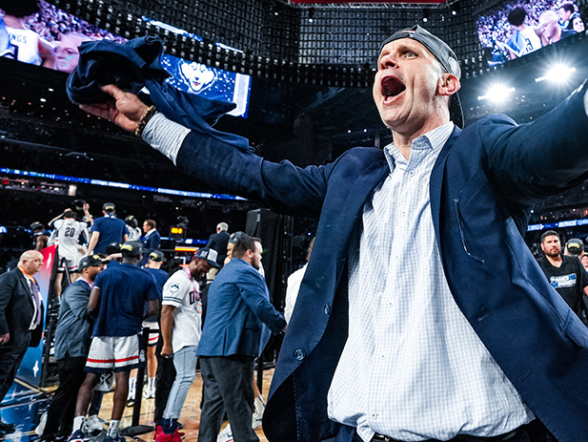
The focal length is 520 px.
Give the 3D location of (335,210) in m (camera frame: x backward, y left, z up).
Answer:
(-1.36, -0.13, 0.03)

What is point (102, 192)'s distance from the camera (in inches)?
955

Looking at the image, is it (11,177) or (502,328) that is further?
(11,177)

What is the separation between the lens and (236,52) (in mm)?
9607

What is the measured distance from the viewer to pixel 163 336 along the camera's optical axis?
5.97 metres

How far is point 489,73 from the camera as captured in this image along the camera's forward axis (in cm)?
845

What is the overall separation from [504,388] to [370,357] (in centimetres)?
32

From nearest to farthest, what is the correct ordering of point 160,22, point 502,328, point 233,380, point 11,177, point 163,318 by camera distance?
point 502,328 → point 233,380 → point 163,318 → point 160,22 → point 11,177

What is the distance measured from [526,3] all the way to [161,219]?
21719mm

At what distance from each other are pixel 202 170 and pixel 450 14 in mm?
8529

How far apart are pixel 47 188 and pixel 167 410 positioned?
19.4 metres

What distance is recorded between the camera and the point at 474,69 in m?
8.38

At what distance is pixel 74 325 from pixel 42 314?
2810 mm

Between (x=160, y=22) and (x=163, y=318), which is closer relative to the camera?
(x=163, y=318)

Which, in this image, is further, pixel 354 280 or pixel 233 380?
pixel 233 380

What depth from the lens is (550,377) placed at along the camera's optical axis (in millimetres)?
933

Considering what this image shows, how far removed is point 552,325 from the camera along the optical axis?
0.95m

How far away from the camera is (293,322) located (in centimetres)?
134

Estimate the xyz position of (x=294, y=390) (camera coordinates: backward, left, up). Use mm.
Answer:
(-1363, -33, -407)

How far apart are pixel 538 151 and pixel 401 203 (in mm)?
433

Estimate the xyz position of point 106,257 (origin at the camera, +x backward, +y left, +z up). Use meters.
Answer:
(-7.83, 2.17, -0.41)

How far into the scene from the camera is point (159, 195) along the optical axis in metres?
25.6

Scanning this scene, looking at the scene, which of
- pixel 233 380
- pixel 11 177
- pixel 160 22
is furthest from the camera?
pixel 11 177
